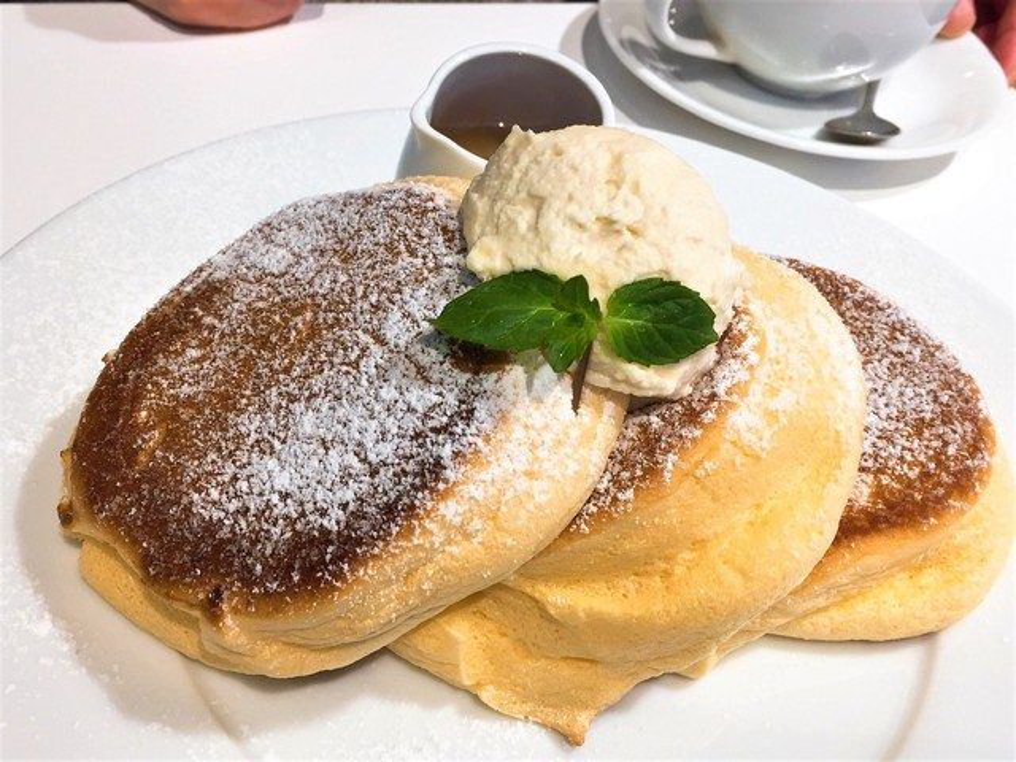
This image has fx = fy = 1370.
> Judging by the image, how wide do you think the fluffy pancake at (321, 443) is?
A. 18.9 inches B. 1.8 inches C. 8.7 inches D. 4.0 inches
D
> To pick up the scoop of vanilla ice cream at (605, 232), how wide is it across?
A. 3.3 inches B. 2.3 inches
B
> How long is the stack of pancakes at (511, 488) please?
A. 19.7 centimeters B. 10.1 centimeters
A
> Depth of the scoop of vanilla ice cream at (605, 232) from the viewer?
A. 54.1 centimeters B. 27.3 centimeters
B
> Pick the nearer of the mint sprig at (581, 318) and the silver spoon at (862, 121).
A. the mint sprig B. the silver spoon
A
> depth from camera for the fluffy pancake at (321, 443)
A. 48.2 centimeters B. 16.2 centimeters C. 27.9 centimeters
C
